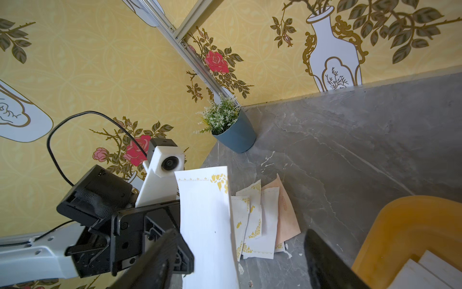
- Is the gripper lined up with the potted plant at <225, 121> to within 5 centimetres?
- No.
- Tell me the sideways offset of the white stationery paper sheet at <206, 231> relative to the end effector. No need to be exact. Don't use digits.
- Three centimetres left.
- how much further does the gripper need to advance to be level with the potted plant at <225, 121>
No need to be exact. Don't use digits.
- Forty-three centimetres.
